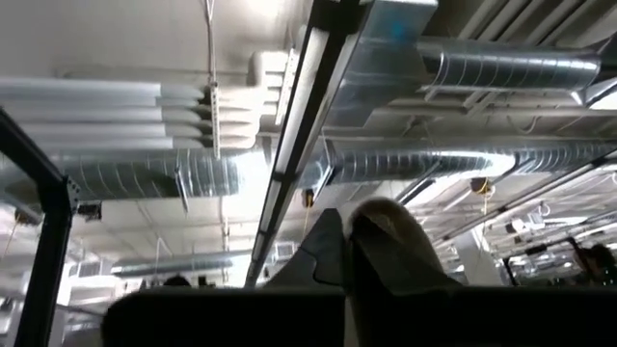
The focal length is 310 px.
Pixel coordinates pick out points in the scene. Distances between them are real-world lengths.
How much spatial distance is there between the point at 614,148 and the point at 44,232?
196.28 inches

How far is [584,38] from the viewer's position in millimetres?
2258

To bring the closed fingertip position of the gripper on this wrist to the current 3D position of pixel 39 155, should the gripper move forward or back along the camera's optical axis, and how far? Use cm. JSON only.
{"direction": "forward", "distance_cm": 41.5}

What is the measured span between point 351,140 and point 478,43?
1.427 meters

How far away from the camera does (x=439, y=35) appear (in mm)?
2067

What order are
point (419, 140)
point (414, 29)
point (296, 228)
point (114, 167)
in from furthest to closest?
1. point (296, 228)
2. point (419, 140)
3. point (114, 167)
4. point (414, 29)

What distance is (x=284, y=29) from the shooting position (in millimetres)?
2013

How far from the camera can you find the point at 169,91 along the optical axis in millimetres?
1814

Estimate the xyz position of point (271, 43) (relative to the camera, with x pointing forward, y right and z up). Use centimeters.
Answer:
(209.5, -23.7, 85.5)

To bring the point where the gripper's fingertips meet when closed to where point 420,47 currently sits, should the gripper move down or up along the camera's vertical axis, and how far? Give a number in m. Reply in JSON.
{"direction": "up", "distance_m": 0.717}

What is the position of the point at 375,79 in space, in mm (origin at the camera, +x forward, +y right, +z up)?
(1797, 395, 528)

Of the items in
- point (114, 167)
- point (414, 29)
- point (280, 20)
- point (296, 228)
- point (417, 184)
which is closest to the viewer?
point (414, 29)

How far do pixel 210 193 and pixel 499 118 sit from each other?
300.6cm

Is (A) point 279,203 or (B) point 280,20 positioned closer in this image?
(B) point 280,20

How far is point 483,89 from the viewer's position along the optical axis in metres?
2.039

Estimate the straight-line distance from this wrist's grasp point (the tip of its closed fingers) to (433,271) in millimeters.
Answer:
47

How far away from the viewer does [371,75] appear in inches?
69.62

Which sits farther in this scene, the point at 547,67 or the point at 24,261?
the point at 24,261

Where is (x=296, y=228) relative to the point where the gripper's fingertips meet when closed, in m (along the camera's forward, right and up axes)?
(4.948, -0.178, -0.907)

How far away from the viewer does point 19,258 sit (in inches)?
148.68

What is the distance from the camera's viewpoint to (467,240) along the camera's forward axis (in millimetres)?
5162

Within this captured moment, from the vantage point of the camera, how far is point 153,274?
15.870ft

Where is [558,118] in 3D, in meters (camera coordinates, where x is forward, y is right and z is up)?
(3.352, 2.724, 0.576)

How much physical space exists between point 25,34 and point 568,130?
4.974 meters

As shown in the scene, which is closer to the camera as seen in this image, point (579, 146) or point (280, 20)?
point (280, 20)

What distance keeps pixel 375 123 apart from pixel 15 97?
2660 mm

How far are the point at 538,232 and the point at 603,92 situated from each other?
334.3 centimetres
